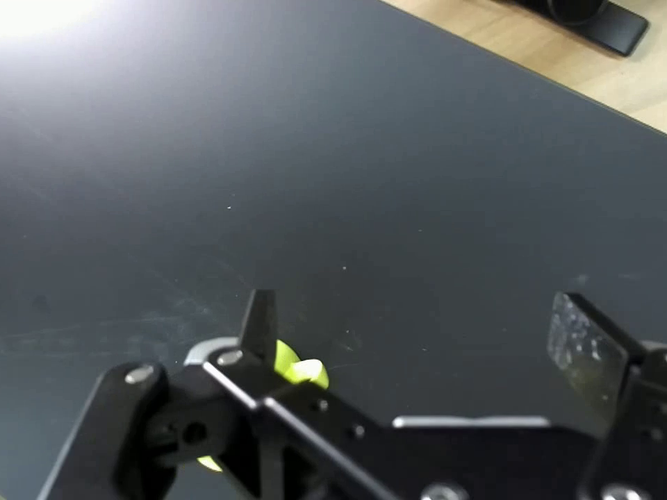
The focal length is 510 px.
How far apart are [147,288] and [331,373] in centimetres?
20.5

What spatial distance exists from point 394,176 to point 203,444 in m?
0.344

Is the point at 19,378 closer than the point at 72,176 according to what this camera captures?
No

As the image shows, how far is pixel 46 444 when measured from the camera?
589 millimetres

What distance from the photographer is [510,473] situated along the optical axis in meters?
0.085

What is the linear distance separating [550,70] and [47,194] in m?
1.004

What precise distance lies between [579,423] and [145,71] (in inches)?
19.40

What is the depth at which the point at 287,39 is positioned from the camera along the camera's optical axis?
1.410 ft

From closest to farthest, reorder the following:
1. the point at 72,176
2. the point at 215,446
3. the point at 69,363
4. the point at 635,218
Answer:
the point at 215,446 < the point at 635,218 < the point at 72,176 < the point at 69,363

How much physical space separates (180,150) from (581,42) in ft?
3.121

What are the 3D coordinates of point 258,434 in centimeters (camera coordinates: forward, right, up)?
(9.7, -1.4, -3.5)

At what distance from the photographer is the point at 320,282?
0.466 m

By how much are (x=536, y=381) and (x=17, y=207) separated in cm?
53.8

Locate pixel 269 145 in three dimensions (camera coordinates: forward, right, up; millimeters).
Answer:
(452, -57, 93)

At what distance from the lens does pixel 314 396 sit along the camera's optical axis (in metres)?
0.094

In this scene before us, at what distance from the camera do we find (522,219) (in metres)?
0.414

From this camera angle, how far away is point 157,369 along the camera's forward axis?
0.108 metres

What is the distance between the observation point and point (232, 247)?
48.0cm

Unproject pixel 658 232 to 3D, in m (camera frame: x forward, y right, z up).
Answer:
(0.393, 0.246, 0.013)

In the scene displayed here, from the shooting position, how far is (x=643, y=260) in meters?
0.399

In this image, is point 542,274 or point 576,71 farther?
point 576,71

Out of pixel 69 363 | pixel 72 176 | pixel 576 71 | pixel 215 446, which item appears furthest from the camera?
pixel 576 71

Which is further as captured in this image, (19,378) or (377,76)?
(19,378)
